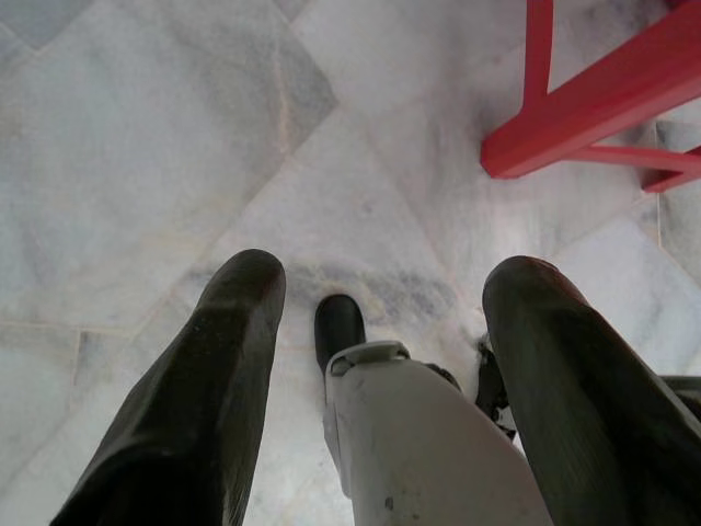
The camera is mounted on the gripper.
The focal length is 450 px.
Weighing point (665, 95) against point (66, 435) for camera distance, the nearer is point (665, 95).
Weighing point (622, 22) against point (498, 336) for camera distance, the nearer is point (498, 336).
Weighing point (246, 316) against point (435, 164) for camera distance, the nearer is point (246, 316).
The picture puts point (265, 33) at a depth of 25.2 inches.
